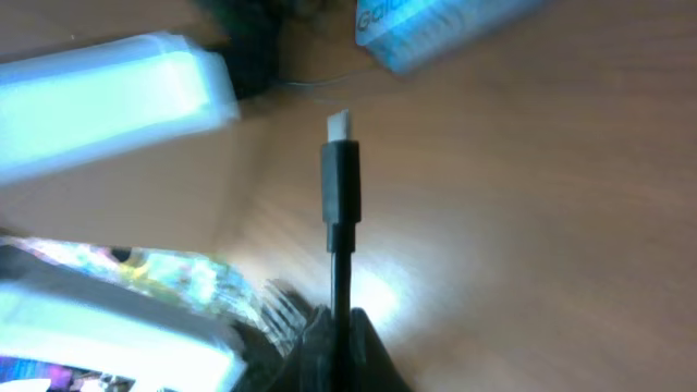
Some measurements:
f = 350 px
what is distance of pixel (37, 333) to the camera
a: 0.061 m
b: 0.247 m
c: 0.123 m
d: 0.030 m
b: 0.247 m
what is distance of pixel (667, 278) to the camera
a: 0.108 m
b: 0.223 m
b: 0.223 m
what is distance of pixel (454, 354) to the camera
a: 0.331 m
b: 1.137 m
c: 0.613 m
d: 0.178 m
a: 0.331 m
what is distance of pixel (464, 272) to the camera
a: 0.339 m
b: 0.235 m
a: 0.339 m
what is distance of pixel (586, 179) to the camera
a: 1.158 m
b: 0.559 m
c: 0.270 m
d: 2.397 m
c: 0.270 m
what is distance of pixel (543, 264) to the camera
a: 0.283 m
b: 0.169 m
a: 0.283 m
